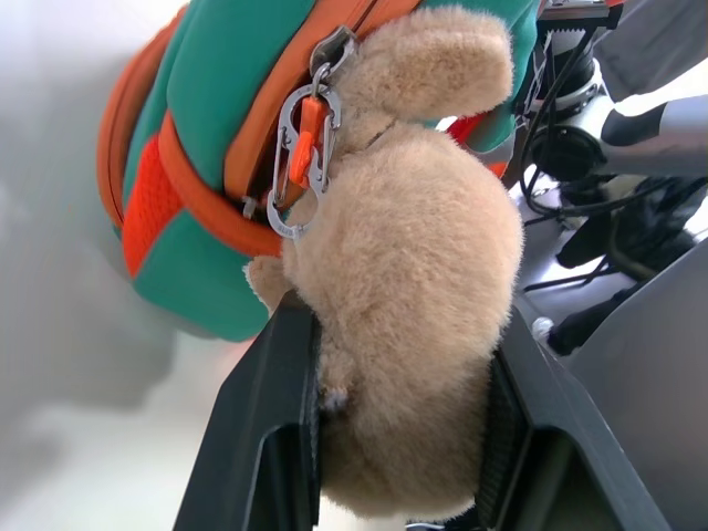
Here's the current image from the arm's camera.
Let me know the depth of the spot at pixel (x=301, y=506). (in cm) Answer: 6.3 centimetres.
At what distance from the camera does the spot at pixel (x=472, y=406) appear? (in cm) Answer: 6.7 centimetres.
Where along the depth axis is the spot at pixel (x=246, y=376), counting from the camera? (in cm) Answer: 6.4 centimetres.
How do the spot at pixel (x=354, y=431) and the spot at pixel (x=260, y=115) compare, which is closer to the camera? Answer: The spot at pixel (x=354, y=431).
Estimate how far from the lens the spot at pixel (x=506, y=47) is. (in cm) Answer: 7.8 centimetres.
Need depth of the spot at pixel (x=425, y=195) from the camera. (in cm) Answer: 6.9 centimetres.
